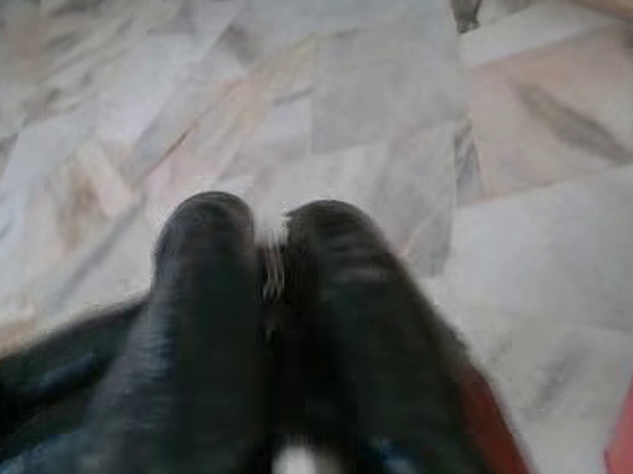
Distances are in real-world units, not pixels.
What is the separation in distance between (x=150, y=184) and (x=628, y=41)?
1.02 m

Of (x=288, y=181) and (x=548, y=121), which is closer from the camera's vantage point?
(x=548, y=121)

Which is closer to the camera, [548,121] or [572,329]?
[572,329]

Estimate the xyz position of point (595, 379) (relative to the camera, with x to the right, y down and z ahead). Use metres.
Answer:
(0.366, 0.188, 0.913)

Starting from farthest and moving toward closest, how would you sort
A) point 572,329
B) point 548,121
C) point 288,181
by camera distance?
point 288,181
point 548,121
point 572,329

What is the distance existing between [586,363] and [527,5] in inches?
29.59

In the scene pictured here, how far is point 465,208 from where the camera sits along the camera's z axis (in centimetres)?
112.3

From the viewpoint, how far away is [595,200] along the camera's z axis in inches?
41.14

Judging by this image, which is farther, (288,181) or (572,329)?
(288,181)

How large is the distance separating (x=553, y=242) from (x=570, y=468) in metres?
0.33

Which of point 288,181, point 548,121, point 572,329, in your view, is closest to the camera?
point 572,329

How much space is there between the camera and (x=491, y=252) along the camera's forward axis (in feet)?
3.49

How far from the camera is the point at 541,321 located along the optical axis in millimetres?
977

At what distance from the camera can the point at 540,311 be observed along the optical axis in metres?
0.98

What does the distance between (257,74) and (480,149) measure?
617mm

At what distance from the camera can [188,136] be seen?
1532mm

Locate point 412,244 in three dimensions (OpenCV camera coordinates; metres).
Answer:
(0.159, 0.011, 1.125)

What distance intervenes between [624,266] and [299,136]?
0.67 meters

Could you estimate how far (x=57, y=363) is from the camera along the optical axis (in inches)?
4.62

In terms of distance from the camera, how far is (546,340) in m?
0.96

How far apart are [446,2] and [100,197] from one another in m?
0.92

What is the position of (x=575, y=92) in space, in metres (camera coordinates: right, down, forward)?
(0.448, -0.254, 1.163)

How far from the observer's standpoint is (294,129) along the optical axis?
4.579 feet
